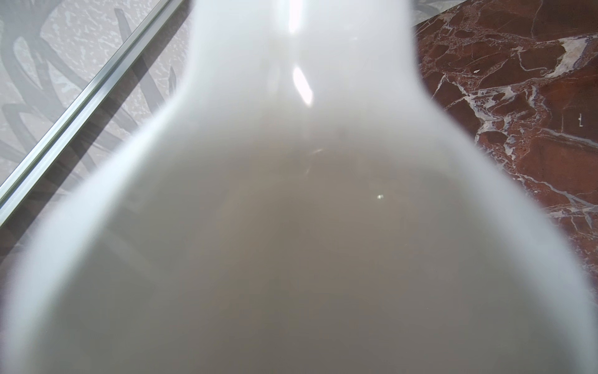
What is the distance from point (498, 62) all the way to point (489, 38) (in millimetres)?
61

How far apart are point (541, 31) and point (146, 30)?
0.725 metres

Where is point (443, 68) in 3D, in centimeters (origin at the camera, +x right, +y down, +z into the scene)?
(26.7, -20.2, 38.6)

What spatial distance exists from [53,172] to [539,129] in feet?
2.520

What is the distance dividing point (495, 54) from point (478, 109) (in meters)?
0.104

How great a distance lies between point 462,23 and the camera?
40.6 cm

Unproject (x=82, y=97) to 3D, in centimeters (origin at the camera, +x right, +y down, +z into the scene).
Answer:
(-40.9, -15.7, 39.7)

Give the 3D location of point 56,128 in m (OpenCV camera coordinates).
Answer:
(-0.433, -0.096, 0.375)

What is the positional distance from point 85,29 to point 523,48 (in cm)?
78.2

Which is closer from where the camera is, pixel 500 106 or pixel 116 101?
pixel 500 106

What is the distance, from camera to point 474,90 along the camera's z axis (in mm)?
330

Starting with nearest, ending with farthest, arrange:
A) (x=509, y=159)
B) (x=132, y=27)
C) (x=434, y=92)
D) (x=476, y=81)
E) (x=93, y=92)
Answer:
(x=509, y=159)
(x=476, y=81)
(x=434, y=92)
(x=93, y=92)
(x=132, y=27)

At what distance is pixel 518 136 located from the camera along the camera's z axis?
0.874ft

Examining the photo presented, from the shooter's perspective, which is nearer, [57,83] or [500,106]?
[500,106]

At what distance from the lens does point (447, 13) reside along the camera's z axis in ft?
1.451

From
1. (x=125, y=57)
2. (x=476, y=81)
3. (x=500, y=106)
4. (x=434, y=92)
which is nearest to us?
(x=500, y=106)

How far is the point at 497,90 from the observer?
0.308 m

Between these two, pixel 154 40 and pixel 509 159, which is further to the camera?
pixel 154 40

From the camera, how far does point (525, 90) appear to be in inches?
11.19

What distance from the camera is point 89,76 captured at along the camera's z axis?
16.87 inches

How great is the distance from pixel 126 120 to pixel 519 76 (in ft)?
2.369

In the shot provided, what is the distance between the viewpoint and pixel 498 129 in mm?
284

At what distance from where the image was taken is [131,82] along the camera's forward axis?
1.568 ft
